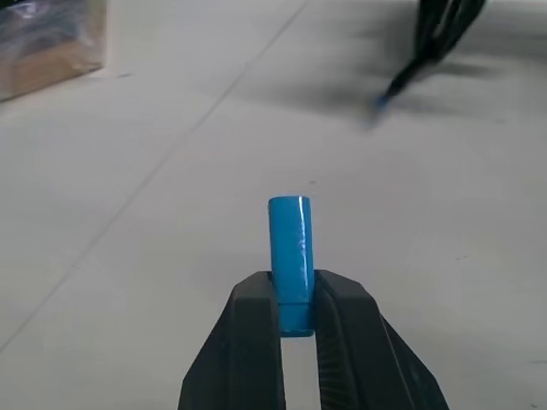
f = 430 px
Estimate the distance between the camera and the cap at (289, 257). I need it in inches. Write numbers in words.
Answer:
four inches
